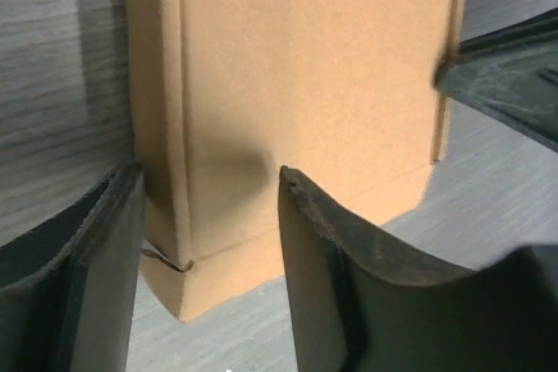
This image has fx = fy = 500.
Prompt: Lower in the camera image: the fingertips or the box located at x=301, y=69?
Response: The fingertips are lower in the camera image.

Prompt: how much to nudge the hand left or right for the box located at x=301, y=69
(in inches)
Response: 1.1 in right.

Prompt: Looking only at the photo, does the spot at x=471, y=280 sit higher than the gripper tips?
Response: No.

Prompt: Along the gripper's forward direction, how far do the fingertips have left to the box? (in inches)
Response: Something like 1.1 in.

